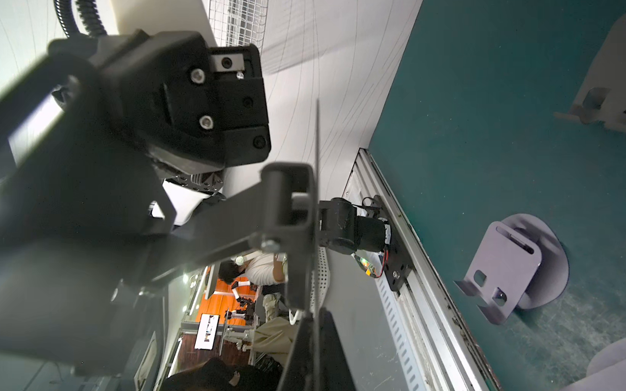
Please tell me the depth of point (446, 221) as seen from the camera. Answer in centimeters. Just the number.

35.4

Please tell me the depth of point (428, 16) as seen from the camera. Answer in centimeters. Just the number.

46.2

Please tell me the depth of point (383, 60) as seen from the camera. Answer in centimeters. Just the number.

60.1

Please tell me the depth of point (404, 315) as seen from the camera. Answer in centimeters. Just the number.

41.4

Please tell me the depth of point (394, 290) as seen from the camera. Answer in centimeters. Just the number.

44.3

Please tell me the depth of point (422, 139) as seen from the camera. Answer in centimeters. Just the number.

43.0

